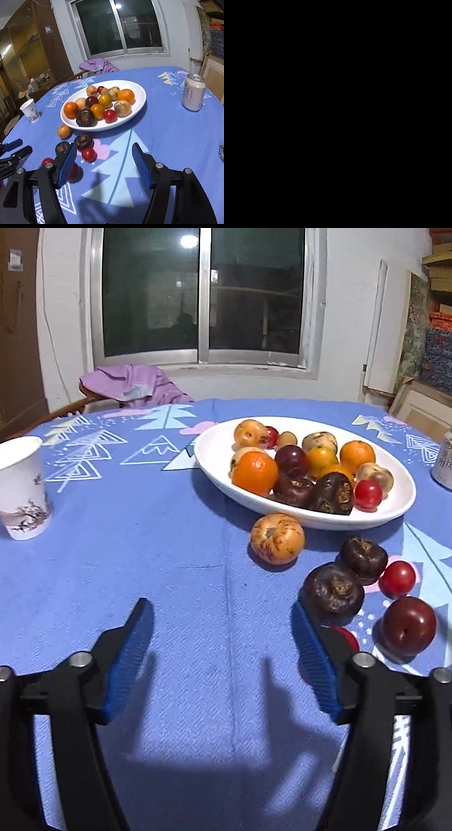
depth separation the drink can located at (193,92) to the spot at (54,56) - 84.8 cm
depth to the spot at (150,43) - 113.4 cm
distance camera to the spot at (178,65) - 109.6 cm
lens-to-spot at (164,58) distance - 110.3 cm
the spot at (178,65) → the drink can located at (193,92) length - 125.6 cm
